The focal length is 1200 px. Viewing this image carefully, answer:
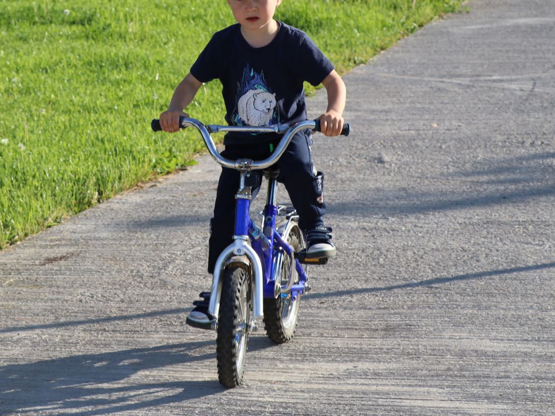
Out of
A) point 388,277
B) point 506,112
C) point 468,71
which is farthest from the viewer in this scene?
point 468,71

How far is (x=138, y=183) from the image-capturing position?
671 centimetres

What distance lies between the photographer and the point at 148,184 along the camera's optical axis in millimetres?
6705

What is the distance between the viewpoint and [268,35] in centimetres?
417

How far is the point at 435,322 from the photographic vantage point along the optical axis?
459cm

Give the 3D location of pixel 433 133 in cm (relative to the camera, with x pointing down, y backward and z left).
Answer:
(-47, -751, -97)

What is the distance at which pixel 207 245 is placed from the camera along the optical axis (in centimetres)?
564

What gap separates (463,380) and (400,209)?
2110 mm

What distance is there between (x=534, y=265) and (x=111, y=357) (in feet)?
6.34

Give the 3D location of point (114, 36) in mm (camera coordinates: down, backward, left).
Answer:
(-1640, -11377, 1558)

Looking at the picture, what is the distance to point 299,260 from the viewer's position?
4.50 metres

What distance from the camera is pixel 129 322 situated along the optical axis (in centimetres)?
465

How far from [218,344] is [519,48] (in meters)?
6.98

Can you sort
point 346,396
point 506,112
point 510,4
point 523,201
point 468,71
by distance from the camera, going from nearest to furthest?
point 346,396 < point 523,201 < point 506,112 < point 468,71 < point 510,4

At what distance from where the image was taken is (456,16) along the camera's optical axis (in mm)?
12250

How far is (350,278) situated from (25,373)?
1547mm

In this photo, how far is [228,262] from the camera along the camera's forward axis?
3935 millimetres

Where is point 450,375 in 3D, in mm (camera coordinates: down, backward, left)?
(558, -4075, -578)

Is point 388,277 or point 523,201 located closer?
point 388,277

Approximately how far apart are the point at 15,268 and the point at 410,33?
6.78 metres

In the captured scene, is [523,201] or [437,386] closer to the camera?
[437,386]

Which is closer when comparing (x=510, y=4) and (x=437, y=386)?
(x=437, y=386)

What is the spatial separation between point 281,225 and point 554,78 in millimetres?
5115
